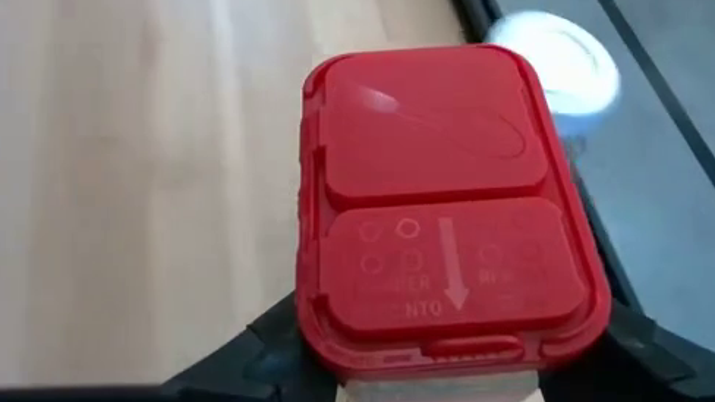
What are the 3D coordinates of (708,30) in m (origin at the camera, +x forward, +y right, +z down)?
(1.802, 1.373, -0.668)

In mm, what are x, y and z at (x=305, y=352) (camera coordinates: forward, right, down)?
(73, -8, 23)

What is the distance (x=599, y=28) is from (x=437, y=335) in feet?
6.41

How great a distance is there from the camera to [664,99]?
62.16 inches

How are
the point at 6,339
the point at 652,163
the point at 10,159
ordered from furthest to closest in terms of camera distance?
the point at 652,163
the point at 10,159
the point at 6,339

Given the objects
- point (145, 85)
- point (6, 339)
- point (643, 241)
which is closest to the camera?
point (6, 339)

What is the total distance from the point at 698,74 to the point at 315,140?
2058 millimetres

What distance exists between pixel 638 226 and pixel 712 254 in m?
0.23

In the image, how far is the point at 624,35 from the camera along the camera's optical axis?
67.01 inches

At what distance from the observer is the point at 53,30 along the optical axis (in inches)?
10.61

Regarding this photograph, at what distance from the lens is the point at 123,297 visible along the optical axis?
8.09 inches

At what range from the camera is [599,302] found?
71 mm

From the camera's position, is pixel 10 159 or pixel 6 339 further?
pixel 10 159

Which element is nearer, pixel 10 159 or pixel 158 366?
pixel 158 366

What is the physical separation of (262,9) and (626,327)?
283 mm

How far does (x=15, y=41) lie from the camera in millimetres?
262

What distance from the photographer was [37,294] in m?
0.20

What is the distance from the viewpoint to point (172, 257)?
0.710ft

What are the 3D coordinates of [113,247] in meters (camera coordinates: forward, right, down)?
(0.215, -0.107, 0.020)

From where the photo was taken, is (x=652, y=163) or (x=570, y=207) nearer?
(x=570, y=207)

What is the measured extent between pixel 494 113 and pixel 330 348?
2.01 inches

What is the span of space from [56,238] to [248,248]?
82 mm

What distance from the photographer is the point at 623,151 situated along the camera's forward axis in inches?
56.58
